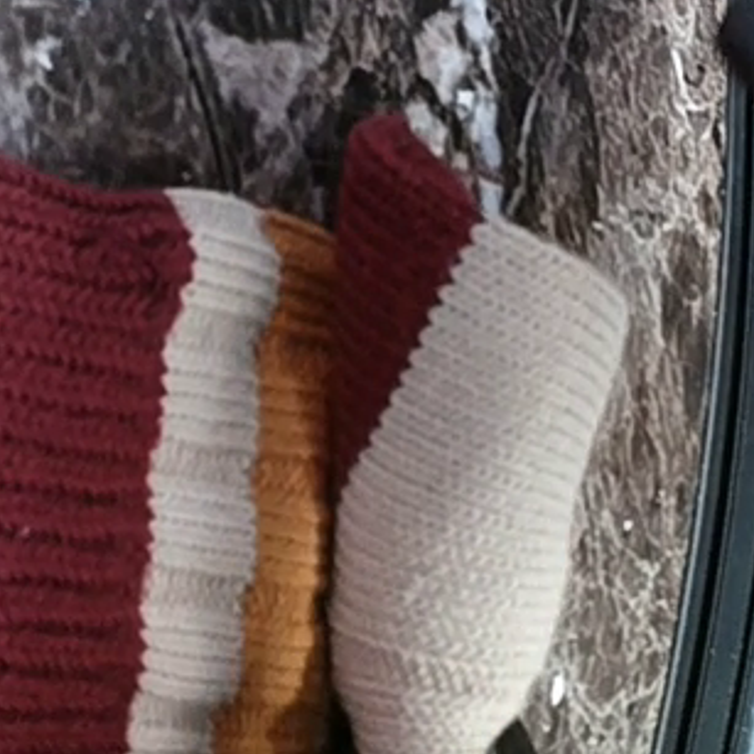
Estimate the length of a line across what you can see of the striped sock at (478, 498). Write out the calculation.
Physical span ≈ 2.3 cm
Opposite edges: (341, 495), (572, 501)
Span in the image = √((572 − 341)² + (501 − 495)²) = 231 px
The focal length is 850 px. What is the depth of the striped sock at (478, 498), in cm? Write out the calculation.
Depth = focal length × physical span ÷ span in the image = 850 × 2.3 ÷ 231 = 8.5 cm
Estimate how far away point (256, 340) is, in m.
0.077
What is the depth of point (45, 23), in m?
0.077
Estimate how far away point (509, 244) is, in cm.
7.8
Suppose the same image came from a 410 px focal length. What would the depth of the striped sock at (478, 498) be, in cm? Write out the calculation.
Depth = focal length × physical span ÷ span in the image = 410 × 2.3 ÷ 231 = 4.1 cm
